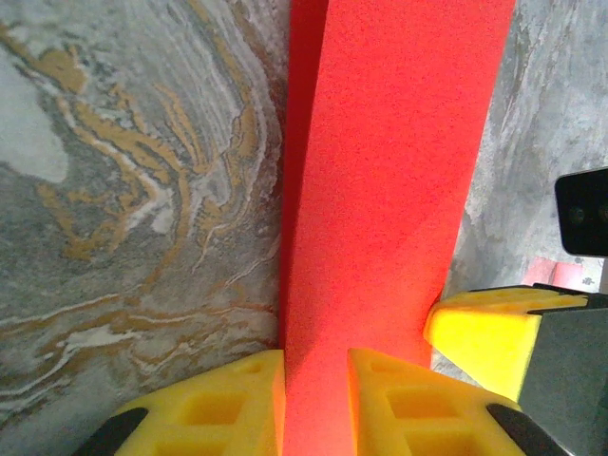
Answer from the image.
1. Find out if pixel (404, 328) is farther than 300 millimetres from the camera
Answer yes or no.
no
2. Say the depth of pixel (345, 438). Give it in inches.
around 5.1 inches
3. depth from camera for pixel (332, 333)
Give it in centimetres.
around 11.1 centimetres
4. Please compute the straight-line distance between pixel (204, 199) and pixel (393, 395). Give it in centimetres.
around 5.1 centimetres
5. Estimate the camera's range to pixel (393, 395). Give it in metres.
around 0.069 metres
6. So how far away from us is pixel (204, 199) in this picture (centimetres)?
around 7.0 centimetres
